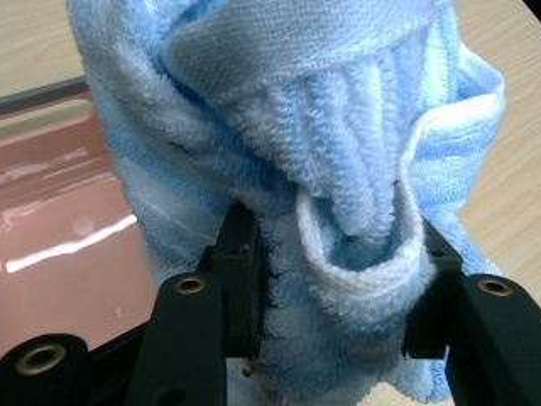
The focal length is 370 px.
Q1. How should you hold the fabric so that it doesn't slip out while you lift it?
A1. Pinch a thick fold firmly and lift slowly

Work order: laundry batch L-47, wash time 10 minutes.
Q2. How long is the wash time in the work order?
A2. 10 minutes

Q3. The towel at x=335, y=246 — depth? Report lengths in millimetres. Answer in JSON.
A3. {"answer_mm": 80}

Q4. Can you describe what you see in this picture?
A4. A bunched light-blue towel is between two black gripper fingers, with a shiny pink tray to the left and a light wood-grain surface below.

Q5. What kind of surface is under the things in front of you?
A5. A light wood-grain surface

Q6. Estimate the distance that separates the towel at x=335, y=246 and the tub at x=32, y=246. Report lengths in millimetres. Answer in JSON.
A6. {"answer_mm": 278}

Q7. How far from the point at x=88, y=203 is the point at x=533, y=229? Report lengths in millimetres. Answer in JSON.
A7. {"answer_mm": 428}

